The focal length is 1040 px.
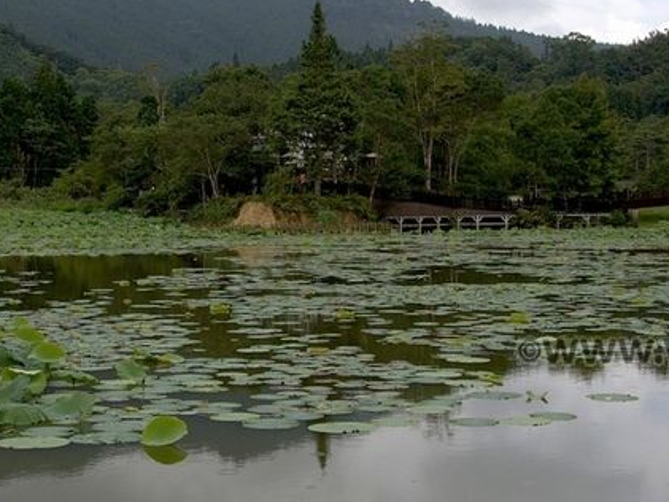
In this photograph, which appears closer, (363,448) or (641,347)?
(363,448)

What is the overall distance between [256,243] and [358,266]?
9.67 meters

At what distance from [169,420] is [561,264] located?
1462 centimetres

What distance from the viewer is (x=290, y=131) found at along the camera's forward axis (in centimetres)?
3858

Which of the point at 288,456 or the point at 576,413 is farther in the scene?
the point at 576,413

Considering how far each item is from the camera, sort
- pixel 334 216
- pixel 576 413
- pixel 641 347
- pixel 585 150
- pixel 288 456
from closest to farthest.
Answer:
pixel 288 456
pixel 576 413
pixel 641 347
pixel 334 216
pixel 585 150

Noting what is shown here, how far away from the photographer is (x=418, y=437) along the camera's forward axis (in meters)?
6.24

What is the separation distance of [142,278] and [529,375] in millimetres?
9756

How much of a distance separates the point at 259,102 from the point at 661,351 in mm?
32989

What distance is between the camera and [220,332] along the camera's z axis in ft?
33.4

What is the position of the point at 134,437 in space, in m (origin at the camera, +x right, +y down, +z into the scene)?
(-1.14, 1.06, 5.86)

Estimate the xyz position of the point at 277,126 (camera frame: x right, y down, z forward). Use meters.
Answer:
(-2.20, -4.75, 39.26)

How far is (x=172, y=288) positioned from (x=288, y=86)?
27736 millimetres

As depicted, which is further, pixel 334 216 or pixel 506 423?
pixel 334 216

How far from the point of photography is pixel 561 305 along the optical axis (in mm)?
12741

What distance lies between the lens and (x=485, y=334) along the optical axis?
1015 centimetres

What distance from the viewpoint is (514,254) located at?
22717 mm

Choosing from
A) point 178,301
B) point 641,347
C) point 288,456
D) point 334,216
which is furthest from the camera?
point 334,216

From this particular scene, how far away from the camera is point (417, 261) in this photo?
20672 mm

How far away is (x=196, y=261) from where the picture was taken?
844 inches

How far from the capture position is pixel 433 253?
23.3 meters

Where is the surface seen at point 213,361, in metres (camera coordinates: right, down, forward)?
(-0.99, 0.89, 8.39)

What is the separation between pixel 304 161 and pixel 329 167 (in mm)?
992
